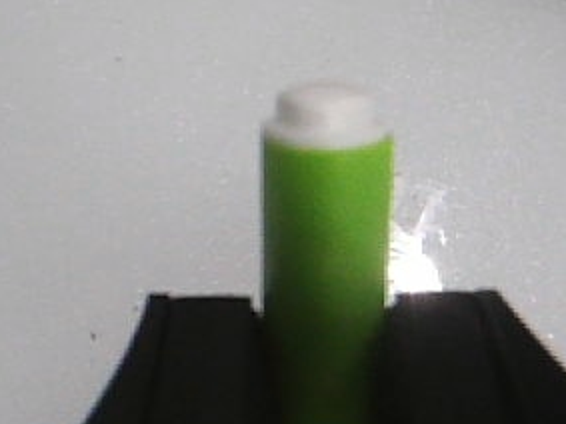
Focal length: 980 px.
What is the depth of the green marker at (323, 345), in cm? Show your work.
True size ≈ 1.1 cm
Edge pixels: (271, 345), (375, 345)
Size in the image = 375 - 271 = 104 px
Distance from the camera = focal length * true size / size in the image = 980 * 1.1 / 104 = 10.4 cm
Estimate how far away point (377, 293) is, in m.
0.107
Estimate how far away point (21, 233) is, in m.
0.286
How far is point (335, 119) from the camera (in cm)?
10.0
